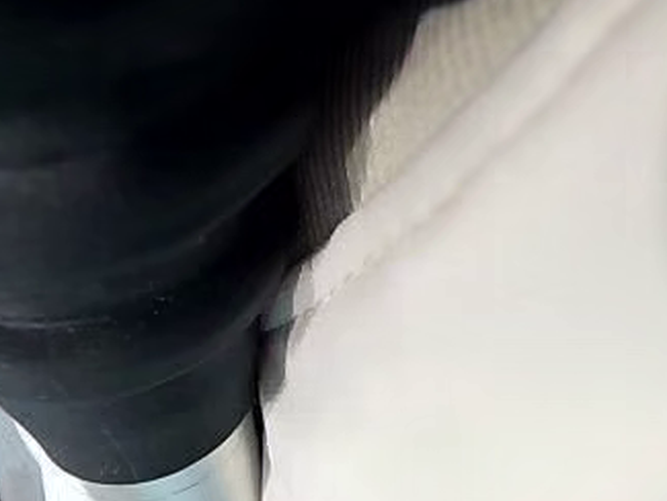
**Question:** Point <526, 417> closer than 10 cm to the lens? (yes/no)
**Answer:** Yes.

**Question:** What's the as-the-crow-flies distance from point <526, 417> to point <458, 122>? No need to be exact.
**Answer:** Approx. 4 cm.

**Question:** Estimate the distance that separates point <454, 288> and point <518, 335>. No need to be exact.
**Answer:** Approx. 1 cm.

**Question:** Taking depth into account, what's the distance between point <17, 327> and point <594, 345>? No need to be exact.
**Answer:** Approx. 6 cm.

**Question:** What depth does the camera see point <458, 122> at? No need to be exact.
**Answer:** Approx. 6 cm.

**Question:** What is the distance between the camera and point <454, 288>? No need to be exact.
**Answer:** Approx. 7 cm.

